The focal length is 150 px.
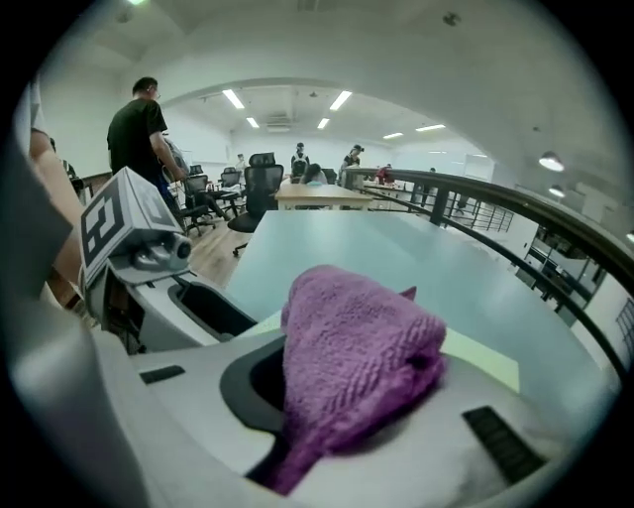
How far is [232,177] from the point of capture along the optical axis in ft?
11.329

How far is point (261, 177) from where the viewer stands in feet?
5.353

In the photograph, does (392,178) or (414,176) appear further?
(392,178)

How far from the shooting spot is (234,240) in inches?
84.39

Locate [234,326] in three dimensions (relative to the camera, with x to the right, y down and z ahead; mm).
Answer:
(-97, 90, 151)

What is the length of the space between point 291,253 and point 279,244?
56 millimetres

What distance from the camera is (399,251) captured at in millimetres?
391

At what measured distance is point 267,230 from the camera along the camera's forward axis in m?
0.465

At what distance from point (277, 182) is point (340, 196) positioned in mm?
873

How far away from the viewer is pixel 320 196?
46.31 inches

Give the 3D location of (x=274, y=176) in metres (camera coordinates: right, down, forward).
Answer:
(-0.499, -0.879, 1.632)

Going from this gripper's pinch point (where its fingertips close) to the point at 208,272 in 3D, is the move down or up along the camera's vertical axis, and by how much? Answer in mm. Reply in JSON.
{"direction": "down", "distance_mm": 193}

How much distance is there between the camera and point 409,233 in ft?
1.711

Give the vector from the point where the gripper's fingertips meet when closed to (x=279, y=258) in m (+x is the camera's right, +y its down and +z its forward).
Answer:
(-0.077, -0.034, 0.226)

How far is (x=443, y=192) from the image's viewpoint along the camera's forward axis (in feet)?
2.147

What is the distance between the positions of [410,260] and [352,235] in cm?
19.1

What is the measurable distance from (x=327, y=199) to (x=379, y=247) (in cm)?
88.9

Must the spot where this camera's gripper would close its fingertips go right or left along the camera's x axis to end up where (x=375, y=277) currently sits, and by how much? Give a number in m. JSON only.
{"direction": "right", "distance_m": 0.128}

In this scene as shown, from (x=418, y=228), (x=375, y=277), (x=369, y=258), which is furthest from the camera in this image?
(x=418, y=228)

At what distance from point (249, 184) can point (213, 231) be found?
139.8 centimetres

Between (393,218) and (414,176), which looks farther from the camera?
(414,176)

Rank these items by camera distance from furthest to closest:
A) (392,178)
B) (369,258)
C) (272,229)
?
(392,178), (272,229), (369,258)

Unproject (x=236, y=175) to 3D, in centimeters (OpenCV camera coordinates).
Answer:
(-215.4, -200.3, 346.0)

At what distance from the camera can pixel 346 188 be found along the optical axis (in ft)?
6.934

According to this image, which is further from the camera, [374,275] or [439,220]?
[439,220]

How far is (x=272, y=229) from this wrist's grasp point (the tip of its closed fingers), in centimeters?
41.3

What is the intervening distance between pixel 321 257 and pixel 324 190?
4.456 feet
